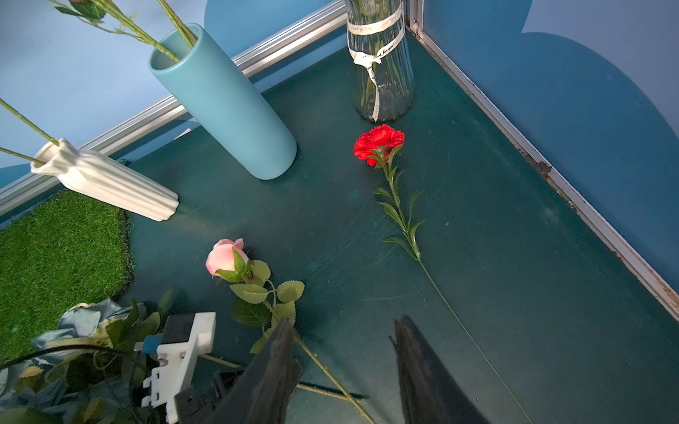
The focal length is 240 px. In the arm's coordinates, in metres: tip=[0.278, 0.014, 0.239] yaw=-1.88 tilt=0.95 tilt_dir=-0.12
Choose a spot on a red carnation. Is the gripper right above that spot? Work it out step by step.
Red carnation: pixel (383, 137)
Going straight down, the gripper lands at: (389, 330)
Error right in the image ≈ 0.016 m (measured in the arm's xy plane; from this camera angle, the point appears left of the landing spot)
Error up in the image ≈ 0.234 m
Image right, in the arm's axes = (cos(yaw), sin(yaw)) = (cos(-1.88), sin(-1.88)) = (-0.304, -0.953)
Image up, in the arm's axes = (-sin(yaw), cos(yaw)) = (0.953, -0.304)
Move = error right × image right + error up × image up = 0.016 × (-0.304, -0.953) + 0.234 × (0.953, -0.304) = (0.218, -0.086) m
Target = tip + move = (0.278, 0.014) + (0.218, -0.086) = (0.496, -0.072) m
Distance to move = √(0.218² + (-0.086)²) = 0.234 m
Lined up (within 0.02 m)? 0.234 ≥ 0.02, so no
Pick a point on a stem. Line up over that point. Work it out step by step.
Stem: pixel (307, 351)
Going straight down, the gripper lands at: (389, 330)
Error right in the image ≈ -0.104 m
Error up in the image ≈ -0.023 m
Image right, in the arm's axes = (cos(yaw), sin(yaw)) = (cos(-1.88), sin(-1.88)) = (-0.304, -0.953)
Image up, in the arm's axes = (-sin(yaw), cos(yaw)) = (0.953, -0.304)
Move = error right × image right + error up × image up = -0.104 × (-0.304, -0.953) + (-0.023) × (0.953, -0.304) = (0.010, 0.106) m
Target = tip + move = (0.278, 0.014) + (0.010, 0.106) = (0.288, 0.120) m
Distance to move = √(0.010² + 0.106²) = 0.106 m
Lined up to begin with (within 0.02 m)? 0.106 ≥ 0.02, so no
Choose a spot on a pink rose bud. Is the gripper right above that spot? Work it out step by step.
Pink rose bud: pixel (220, 258)
Going straight down, the gripper lands at: (389, 330)
Error right in the image ≈ -0.232 m
Error up in the image ≈ 0.085 m
Image right, in the arm's axes = (cos(yaw), sin(yaw)) = (cos(-1.88), sin(-1.88)) = (-0.304, -0.953)
Image up, in the arm's axes = (-sin(yaw), cos(yaw)) = (0.953, -0.304)
Move = error right × image right + error up × image up = -0.232 × (-0.304, -0.953) + 0.085 × (0.953, -0.304) = (0.152, 0.195) m
Target = tip + move = (0.278, 0.014) + (0.152, 0.195) = (0.430, 0.209) m
Distance to move = √(0.152² + 0.195²) = 0.247 m
Lined up (within 0.02 m)? 0.247 ≥ 0.02, so no
